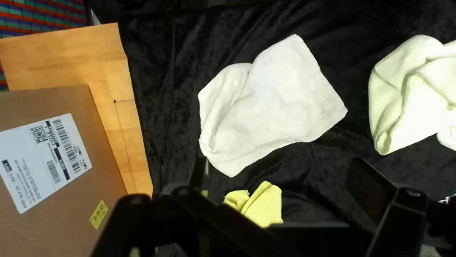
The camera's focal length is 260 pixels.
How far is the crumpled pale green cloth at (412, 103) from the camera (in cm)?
44.9
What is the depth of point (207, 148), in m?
0.48
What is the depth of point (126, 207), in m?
0.10
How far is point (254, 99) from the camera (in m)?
0.45
